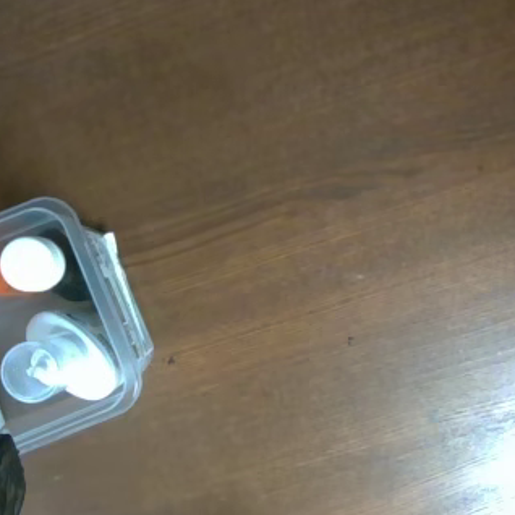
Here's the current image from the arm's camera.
The true width of the white cap located at column 33, row 263 is 0.034 m.
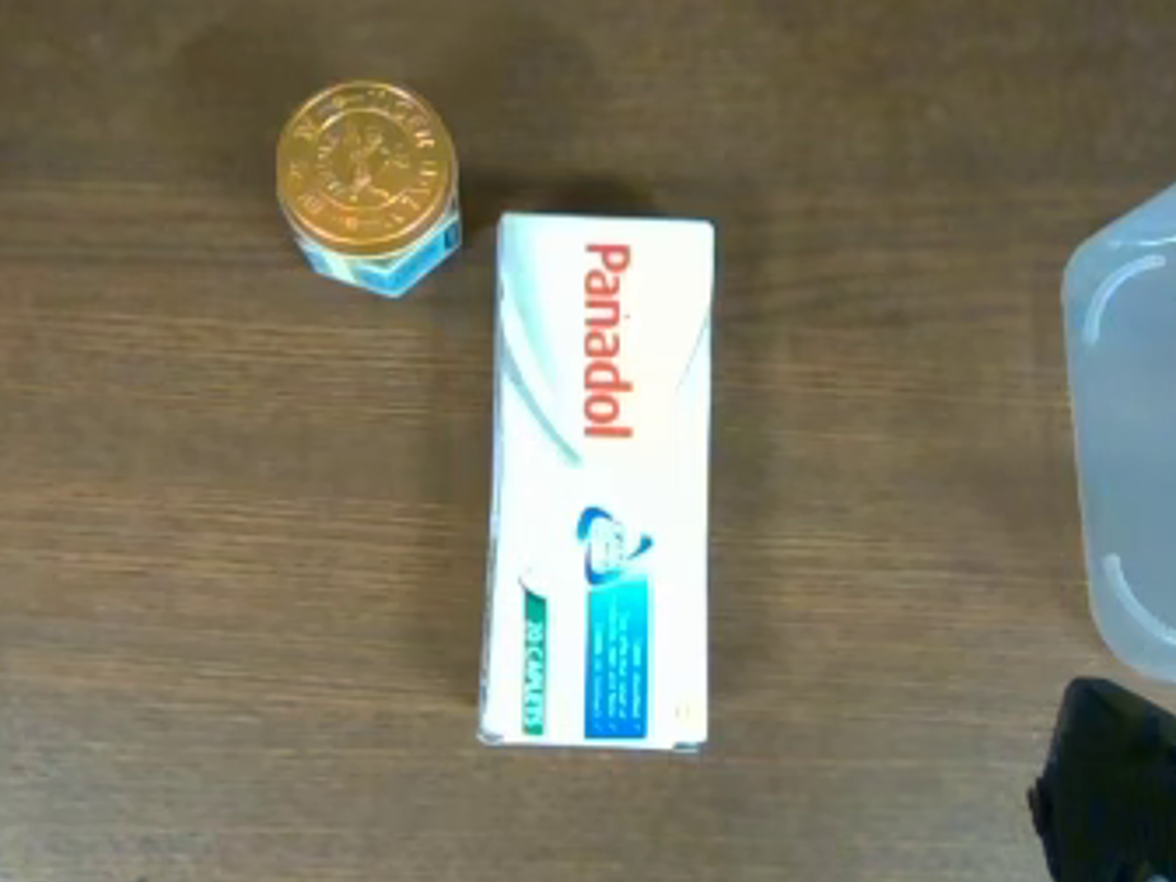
The true width of the white Panadol box is 0.048 m.
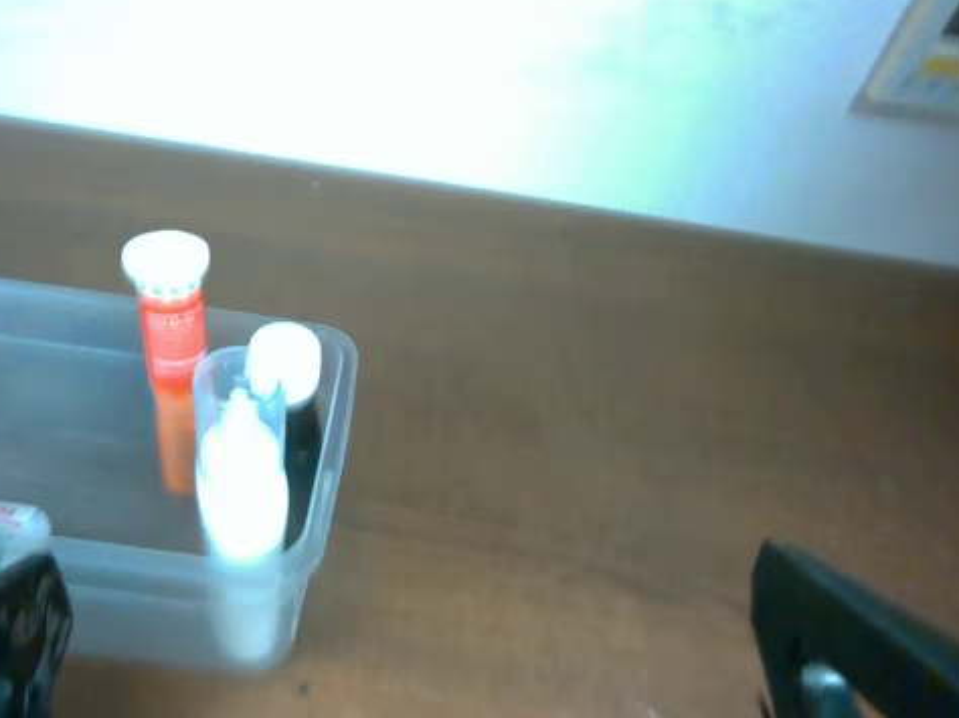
The true width of the white bottle located at column 241, row 492 is 0.028 m.
